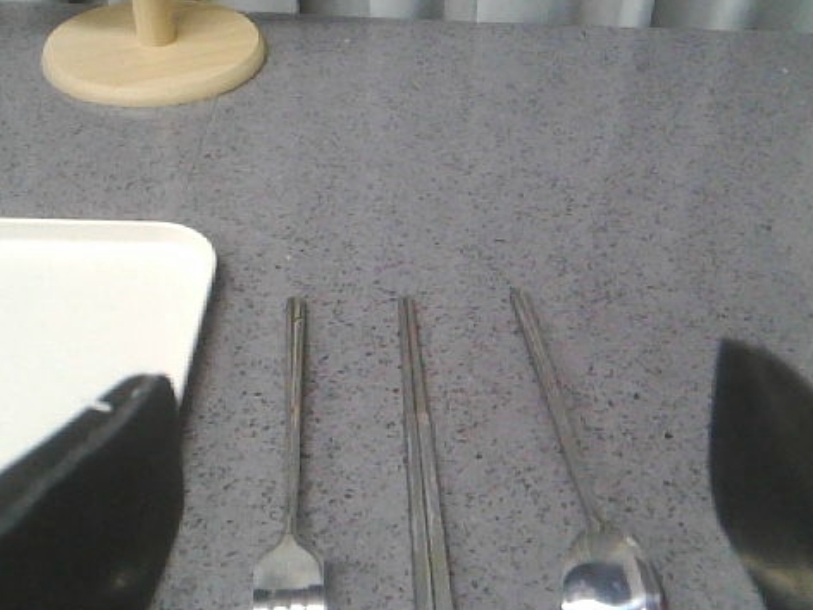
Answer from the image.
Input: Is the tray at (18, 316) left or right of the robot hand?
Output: Left, as far as I can tell.
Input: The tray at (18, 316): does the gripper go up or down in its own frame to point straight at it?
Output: Shift down.
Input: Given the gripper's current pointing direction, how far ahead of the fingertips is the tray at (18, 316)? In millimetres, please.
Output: Around 250 millimetres forward.
